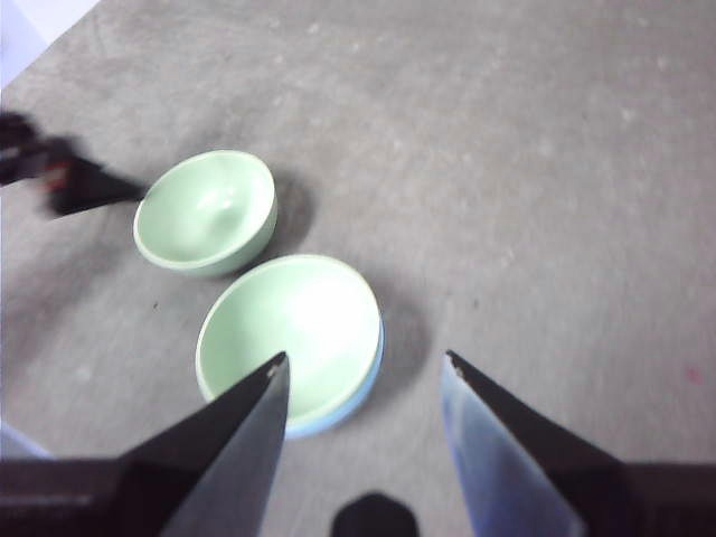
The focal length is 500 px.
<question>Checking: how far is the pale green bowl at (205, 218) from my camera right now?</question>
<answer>about 52.1 cm</answer>
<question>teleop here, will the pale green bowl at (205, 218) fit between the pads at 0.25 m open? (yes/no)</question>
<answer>yes</answer>
